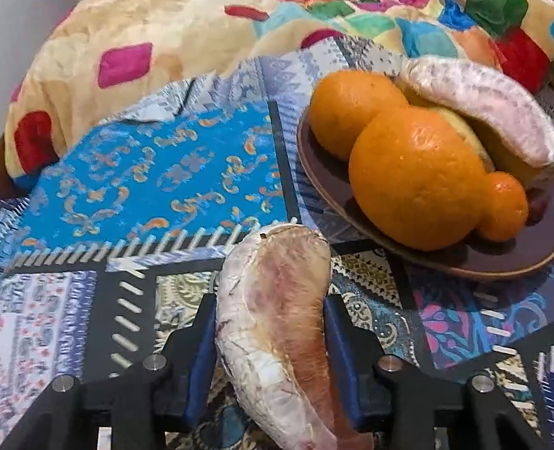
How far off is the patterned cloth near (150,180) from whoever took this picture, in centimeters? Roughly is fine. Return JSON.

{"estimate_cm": 20}

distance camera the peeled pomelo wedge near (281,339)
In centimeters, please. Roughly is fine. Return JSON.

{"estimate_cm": 10}

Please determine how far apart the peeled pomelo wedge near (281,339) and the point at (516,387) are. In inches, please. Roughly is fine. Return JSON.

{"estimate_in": 5}

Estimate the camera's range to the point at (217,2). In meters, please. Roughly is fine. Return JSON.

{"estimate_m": 0.51}

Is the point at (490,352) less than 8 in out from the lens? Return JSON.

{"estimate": true}

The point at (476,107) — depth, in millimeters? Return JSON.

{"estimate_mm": 150}

